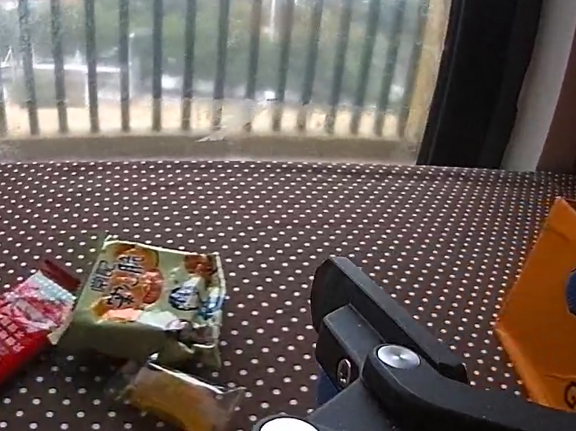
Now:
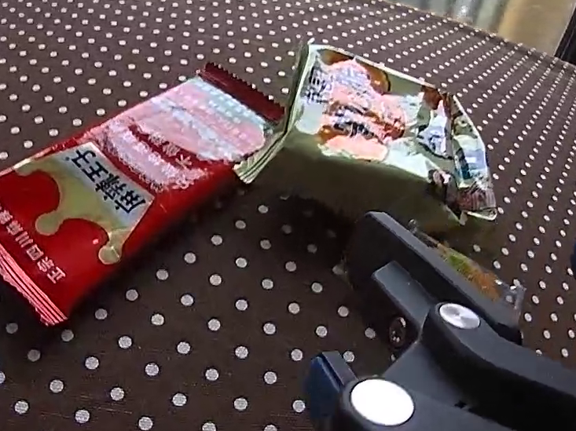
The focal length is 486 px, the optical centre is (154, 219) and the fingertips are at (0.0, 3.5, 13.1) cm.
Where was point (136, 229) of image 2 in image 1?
out of view
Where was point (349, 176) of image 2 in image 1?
[116, 333]
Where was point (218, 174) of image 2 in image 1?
[38, 340]
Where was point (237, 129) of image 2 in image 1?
[56, 308]
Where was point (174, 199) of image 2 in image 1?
[12, 359]
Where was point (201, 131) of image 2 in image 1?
[32, 313]
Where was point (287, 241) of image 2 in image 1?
[84, 376]
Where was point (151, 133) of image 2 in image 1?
[1, 318]
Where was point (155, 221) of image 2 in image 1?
[2, 373]
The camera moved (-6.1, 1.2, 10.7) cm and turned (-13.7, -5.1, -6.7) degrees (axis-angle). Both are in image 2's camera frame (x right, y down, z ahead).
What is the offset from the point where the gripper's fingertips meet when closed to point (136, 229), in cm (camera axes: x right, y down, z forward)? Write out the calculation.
Match in image 1: out of view, so can't triangulate
Depth by eye: about 13.5 cm
Right of the camera = (x - centre x) * depth / focal length = (136 - 154) * 13.5 / 486 = -0.5 cm
Down from the camera = (y - centre y) * depth / focal length = (229 - 219) * 13.5 / 486 = 0.3 cm
From the fingertips = (right, down, depth) - fingertips = (-0.5, 0.3, 13.5) - (0.0, 3.5, 13.1) = (-0.5, -3.2, 0.4) cm
Would closing now pinch that exact spot? no
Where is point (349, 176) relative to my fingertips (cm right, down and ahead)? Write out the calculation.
Match in image 1: (116, 333)
Lens distortion: too large to triangulate
Depth by eye: about 13.2 cm
Right of the camera: about 5.6 cm
Down from the camera: about -1.2 cm
From the fingertips = (right, down, depth) - fingertips = (5.6, -1.2, 13.2) - (0.0, 3.5, 13.1) = (5.6, -4.7, 0.1) cm
Would closing now pinch that exact spot? no
